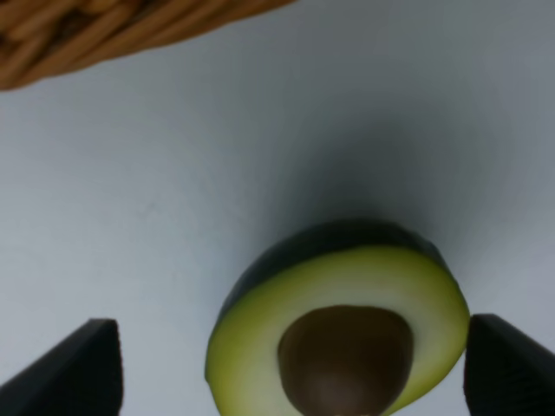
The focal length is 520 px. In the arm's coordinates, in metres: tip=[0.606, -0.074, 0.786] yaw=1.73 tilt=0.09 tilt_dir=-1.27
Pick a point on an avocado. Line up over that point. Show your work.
Avocado: pixel (345, 321)
Spot straight below the gripper: (298, 320)
Gap right in the picture ~ 0.012 m
Gap up in the picture ~ 0.000 m
Picture right, in the arm's axes = (cos(yaw), sin(yaw)) = (cos(1.73), sin(1.73)) = (-0.159, 0.987)
Picture up, in the arm's axes = (-sin(yaw), cos(yaw)) = (-0.987, -0.159)
Move = gap right * picture right + gap up * picture up = 0.012 * (-0.159, 0.987) + 0.000 * (-0.987, -0.159) = (-0.002, 0.012) m
New position = tip + move = (0.606, -0.074) + (-0.002, 0.012) = (0.604, -0.062) m
Distance to move = sqrt((-0.002)**2 + 0.012**2) = 0.012 m
Lined up to begin with (within 0.02 m)? 0.012 < 0.02, so yes
